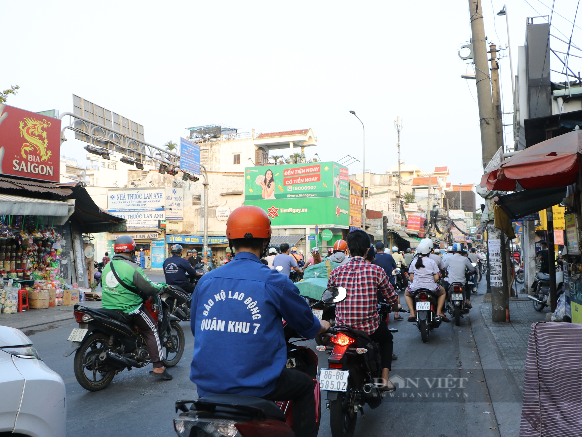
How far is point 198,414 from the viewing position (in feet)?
7.14

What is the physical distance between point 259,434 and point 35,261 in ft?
45.7

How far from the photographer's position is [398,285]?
53.3 feet

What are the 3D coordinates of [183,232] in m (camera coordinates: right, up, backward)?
(-8.84, -1.16, -39.16)

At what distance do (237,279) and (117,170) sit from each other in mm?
49423

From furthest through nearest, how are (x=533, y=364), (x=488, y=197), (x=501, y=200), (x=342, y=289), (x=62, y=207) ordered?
1. (x=62, y=207)
2. (x=488, y=197)
3. (x=501, y=200)
4. (x=342, y=289)
5. (x=533, y=364)

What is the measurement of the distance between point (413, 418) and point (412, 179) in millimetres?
73372

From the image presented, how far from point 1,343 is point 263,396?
1.42 meters

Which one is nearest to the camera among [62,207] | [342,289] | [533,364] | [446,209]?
[533,364]

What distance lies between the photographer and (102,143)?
1719cm

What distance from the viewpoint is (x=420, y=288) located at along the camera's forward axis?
8.34 m

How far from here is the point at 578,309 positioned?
19.8 feet

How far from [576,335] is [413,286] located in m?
5.48

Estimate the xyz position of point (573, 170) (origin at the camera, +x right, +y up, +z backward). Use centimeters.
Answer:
(298, 50, -500)

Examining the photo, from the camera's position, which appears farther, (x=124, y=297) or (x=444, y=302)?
(x=444, y=302)

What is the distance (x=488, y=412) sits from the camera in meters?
4.84

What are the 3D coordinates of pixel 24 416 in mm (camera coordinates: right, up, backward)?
(-1313, -978, -2342)

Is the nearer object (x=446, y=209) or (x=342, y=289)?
(x=342, y=289)

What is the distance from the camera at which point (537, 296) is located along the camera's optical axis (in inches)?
443

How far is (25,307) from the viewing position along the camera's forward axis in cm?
1284

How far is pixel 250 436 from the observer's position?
2.13m

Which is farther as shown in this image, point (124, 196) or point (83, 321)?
point (124, 196)

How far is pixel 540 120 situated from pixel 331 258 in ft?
15.7
